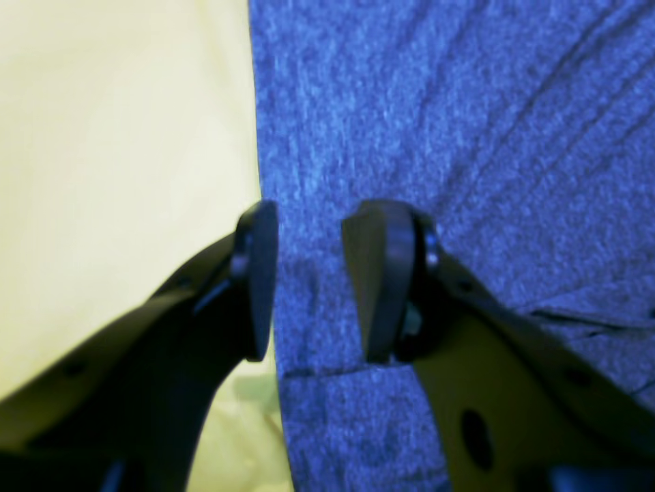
lens-to-yellow-orange cloth sheet at (x=59, y=171) distance (millimeters) = 174
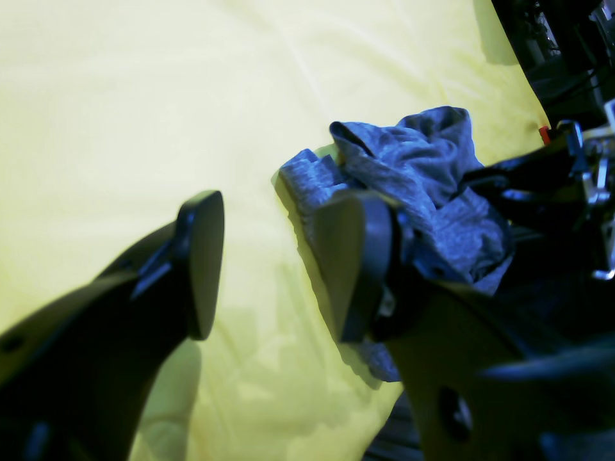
lens-to-crumpled T-shirt at (x=418, y=168) distance (millimeters) = 299
